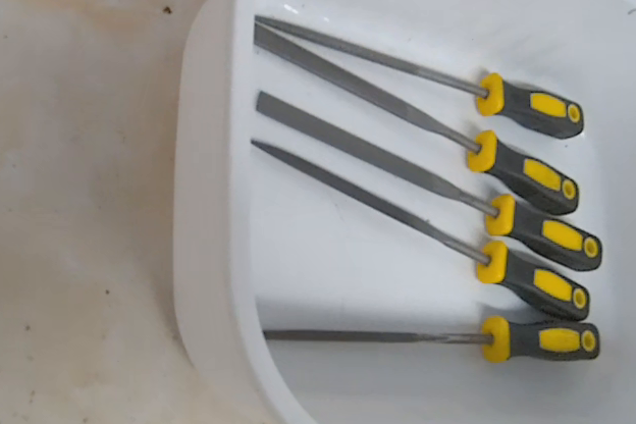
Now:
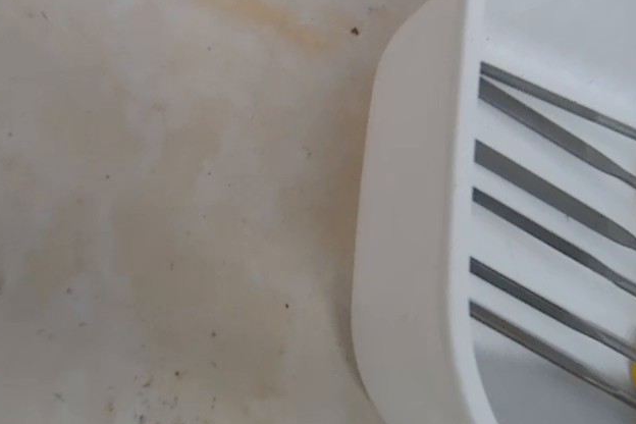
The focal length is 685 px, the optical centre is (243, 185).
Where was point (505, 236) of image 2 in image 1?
[333, 203]
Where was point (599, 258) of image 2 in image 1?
[425, 217]
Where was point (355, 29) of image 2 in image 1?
[168, 7]
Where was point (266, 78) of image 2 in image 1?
[73, 63]
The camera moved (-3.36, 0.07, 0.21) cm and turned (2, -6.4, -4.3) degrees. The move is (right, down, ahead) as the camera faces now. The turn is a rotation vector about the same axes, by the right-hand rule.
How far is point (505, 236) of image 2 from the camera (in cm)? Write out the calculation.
Same point in image 1: (333, 203)
Lens distortion: small
Corrected for the turn = (333, 203) rotated by (-2, 6.4, 4.3) degrees = (410, 237)
Parallax in x = 410 − 505 = -95 px
Pixels from centre = 410 − 243 = 167 px
Depth = (focal length × move right − pixels from centre × move ahead) ÷ parallax = (685 × (-3.36) − 167 × 0.21) ÷ (-95) = (-2301.6 − 35.07) ÷ (-95) = -2336.67 ÷ (-95) = 24.6 cm
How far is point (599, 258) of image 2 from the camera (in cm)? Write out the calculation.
Same point in image 1: (425, 217)
Lens distortion: small
Corrected for the turn = (425, 217) rotated by (-2, 6.4, 4.3) degrees = (506, 260)
Parallax in x = 506 − 599 = -93 px
Pixels from centre = 506 − 243 = 263 px
Depth = (focal length × move right − pixels from centre × move ahead) ÷ parallax = (685 × (-3.36) − 263 × 0.21) ÷ (-93) = (-2301.6 − 55.23) ÷ (-93) = -2356.83 ÷ (-93) = 25.3 cm
